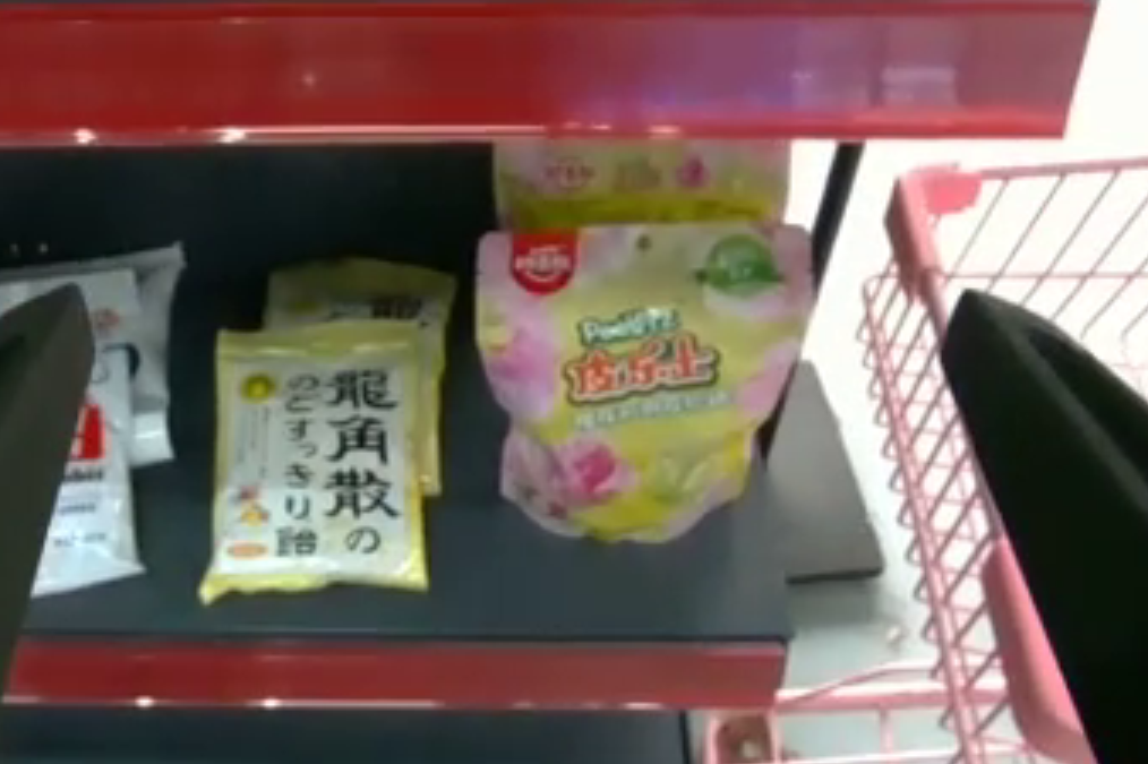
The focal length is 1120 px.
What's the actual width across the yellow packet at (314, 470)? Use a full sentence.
The true width of the yellow packet at (314, 470) is 12.1 cm.
